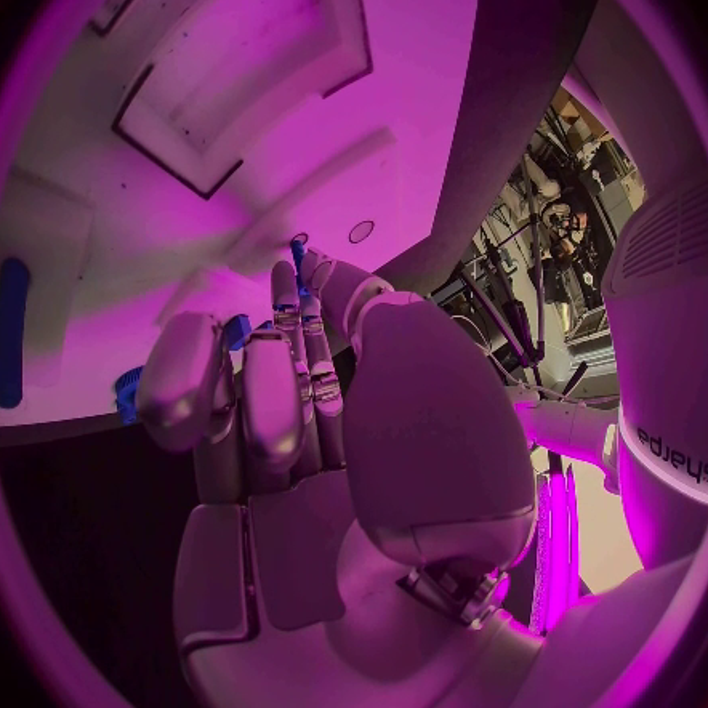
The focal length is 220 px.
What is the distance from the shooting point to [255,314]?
0.177 m

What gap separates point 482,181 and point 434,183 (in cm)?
9.4

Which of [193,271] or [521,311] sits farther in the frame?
[521,311]

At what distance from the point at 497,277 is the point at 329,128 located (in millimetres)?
806

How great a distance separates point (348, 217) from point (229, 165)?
0.305 ft

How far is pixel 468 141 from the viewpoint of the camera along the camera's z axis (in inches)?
4.89

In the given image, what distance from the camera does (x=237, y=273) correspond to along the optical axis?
0.408 feet

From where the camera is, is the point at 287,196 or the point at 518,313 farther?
the point at 518,313

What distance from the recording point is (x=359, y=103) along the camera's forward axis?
0.070 metres

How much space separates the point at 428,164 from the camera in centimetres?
12.9

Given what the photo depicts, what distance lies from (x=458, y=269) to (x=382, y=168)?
1.860 feet

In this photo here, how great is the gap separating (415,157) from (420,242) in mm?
151

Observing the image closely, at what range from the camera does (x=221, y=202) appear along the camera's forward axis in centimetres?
8.1

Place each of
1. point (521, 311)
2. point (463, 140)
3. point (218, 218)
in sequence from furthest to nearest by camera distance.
point (521, 311), point (463, 140), point (218, 218)

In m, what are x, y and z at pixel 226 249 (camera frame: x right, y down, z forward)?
(-0.073, -0.047, 0.105)

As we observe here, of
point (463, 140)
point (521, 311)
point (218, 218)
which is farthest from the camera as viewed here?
point (521, 311)

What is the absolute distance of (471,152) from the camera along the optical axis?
0.453 feet

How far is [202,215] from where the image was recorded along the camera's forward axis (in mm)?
79

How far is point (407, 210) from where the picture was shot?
17.1 cm

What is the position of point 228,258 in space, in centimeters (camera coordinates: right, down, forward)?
(-7.6, -4.5, 11.1)

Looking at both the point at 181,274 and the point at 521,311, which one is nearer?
the point at 181,274

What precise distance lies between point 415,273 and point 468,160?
0.228 meters

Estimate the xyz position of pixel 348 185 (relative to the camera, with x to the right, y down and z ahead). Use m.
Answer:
(-0.004, -0.079, 0.110)
